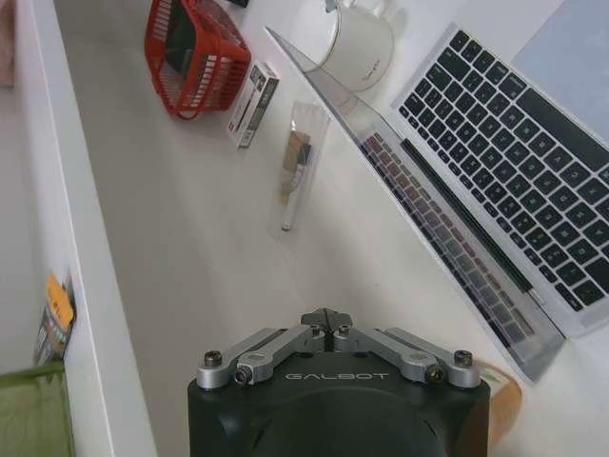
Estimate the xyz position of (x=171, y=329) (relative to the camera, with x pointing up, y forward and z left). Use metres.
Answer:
(-0.119, 0.463, 0.167)

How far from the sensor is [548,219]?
0.279 metres

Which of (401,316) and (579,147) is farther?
(401,316)

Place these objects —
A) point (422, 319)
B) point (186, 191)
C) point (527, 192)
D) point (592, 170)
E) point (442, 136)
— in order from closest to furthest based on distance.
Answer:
point (592, 170)
point (527, 192)
point (442, 136)
point (422, 319)
point (186, 191)

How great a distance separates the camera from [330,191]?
0.497 meters

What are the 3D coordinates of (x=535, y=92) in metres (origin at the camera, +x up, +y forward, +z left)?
(0.108, 0.284, -0.176)

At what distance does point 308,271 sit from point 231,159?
0.783ft

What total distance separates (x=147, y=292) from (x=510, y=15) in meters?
0.480

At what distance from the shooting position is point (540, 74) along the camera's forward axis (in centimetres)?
29.0

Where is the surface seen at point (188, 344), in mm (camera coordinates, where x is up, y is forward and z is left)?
(-136, 462, 145)

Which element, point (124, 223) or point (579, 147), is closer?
point (579, 147)

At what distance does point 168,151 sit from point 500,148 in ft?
1.566

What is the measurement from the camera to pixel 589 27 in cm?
26.9

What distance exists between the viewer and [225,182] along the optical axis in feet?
1.963

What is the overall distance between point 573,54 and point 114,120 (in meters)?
0.589

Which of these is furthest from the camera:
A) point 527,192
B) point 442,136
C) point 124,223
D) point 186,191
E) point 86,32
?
point 86,32

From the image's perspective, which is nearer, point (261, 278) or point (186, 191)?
point (261, 278)

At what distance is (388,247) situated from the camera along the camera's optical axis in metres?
0.426

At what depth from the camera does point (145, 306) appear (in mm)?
467

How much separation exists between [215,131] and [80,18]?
30.8 cm

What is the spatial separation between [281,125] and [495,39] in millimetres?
311

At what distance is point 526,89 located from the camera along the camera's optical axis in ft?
0.945

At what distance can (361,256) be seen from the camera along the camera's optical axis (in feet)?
1.486
